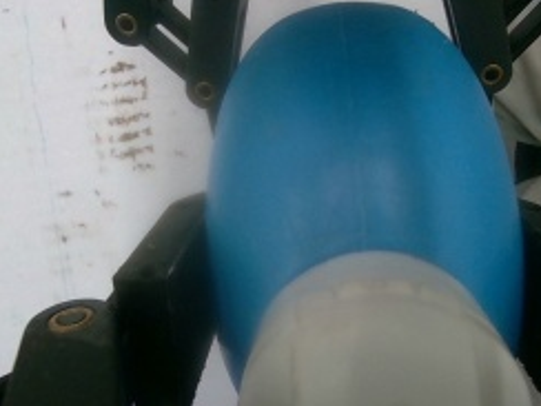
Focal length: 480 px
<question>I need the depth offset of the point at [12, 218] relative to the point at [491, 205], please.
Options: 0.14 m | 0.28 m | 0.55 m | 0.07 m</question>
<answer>0.28 m</answer>
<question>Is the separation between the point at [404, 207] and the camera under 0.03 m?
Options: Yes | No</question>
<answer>No</answer>
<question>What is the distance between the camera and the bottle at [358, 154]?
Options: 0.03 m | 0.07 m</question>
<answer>0.07 m</answer>
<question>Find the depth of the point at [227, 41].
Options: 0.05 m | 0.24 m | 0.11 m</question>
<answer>0.11 m</answer>
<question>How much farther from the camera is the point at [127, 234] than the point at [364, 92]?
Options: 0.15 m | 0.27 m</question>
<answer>0.27 m</answer>
